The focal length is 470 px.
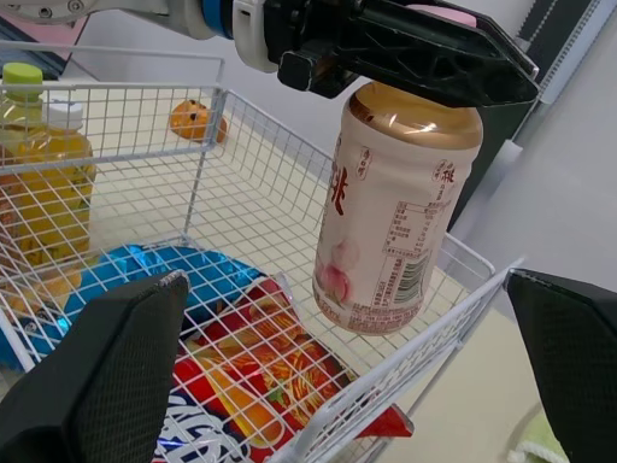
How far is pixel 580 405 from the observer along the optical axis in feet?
0.248

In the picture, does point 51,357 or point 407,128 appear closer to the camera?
point 51,357

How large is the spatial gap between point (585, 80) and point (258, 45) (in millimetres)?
589

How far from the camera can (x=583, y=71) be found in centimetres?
61.7

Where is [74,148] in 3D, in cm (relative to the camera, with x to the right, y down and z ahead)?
(-17.4, -6.1, 35.1)

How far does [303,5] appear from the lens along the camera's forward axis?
0.175 meters

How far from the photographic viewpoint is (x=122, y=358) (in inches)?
2.67

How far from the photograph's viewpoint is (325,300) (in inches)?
9.94

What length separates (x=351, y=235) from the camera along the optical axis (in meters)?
0.218

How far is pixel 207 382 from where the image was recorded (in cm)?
29.8

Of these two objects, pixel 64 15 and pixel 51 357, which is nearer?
pixel 51 357

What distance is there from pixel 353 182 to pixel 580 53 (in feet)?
1.873

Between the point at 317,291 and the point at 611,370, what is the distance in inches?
7.81

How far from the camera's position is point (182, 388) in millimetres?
292

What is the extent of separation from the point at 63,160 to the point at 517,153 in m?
0.616

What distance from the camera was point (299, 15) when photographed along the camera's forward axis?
176mm

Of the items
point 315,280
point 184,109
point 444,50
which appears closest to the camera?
point 444,50

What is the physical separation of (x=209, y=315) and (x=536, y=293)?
283 mm

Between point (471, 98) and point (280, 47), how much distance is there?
7.7cm

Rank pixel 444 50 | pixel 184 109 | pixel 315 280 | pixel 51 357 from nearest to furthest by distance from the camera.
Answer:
pixel 51 357 < pixel 444 50 < pixel 315 280 < pixel 184 109

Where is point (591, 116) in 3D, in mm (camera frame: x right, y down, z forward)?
(381, -155, 628)

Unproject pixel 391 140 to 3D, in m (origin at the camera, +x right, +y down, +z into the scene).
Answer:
(0.033, -0.036, 0.186)

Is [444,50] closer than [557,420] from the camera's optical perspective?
No
